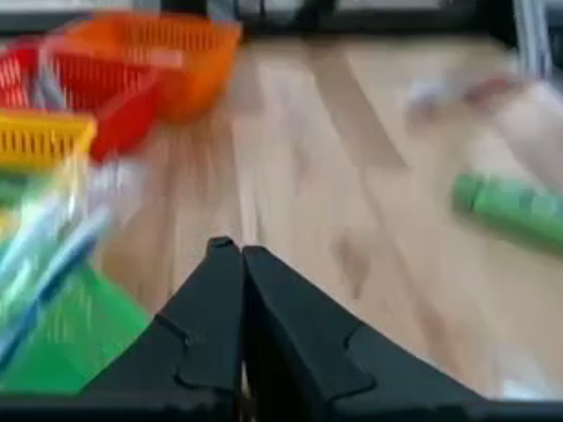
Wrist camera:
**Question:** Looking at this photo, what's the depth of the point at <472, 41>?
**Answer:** 760 mm or so.

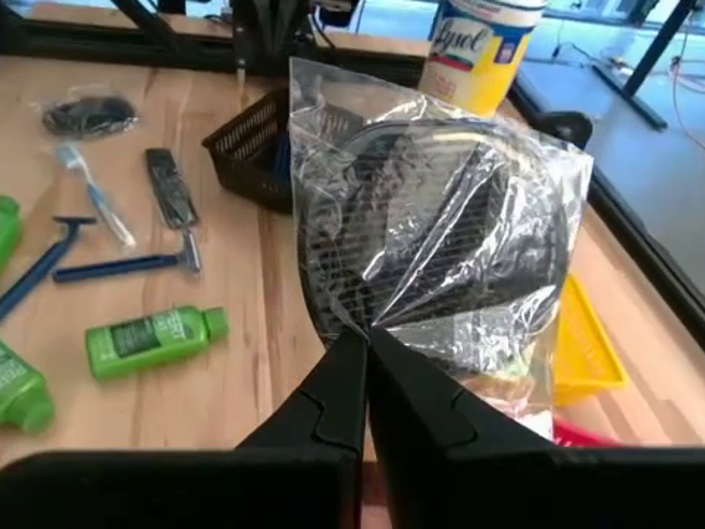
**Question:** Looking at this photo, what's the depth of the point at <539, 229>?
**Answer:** 140 mm or so.

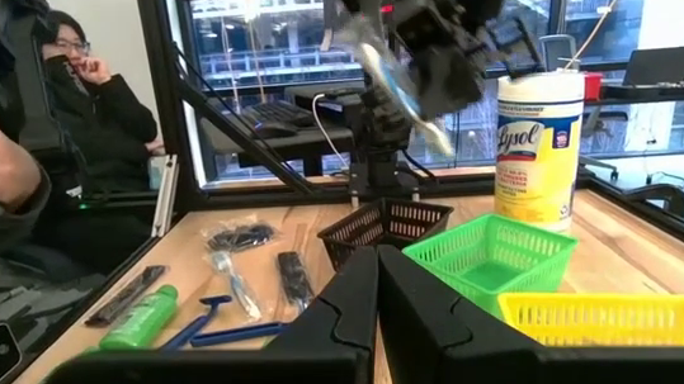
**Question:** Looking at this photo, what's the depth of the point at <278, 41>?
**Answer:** 3343 mm or so.

